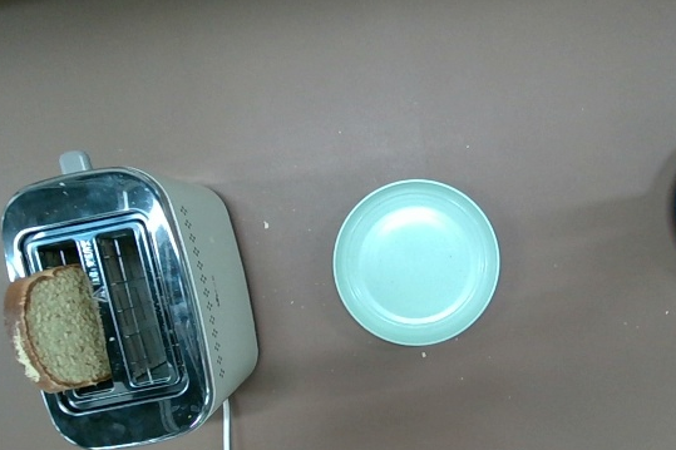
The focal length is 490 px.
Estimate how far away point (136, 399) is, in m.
0.434
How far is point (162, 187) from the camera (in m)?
0.427
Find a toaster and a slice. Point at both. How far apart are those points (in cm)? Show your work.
Toaster: pixel (152, 241), depth ≈ 41.7 cm
Slice: pixel (54, 326), depth ≈ 40.1 cm
Gap across the image ≈ 10.4 cm
Depth gap = 41.7 − 40.1 = 1.6 cm
Total distance = √(gap across the image² + depth gap²) = √(10.4² + 1.6²) = 10.5 cm
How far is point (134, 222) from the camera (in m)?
0.414
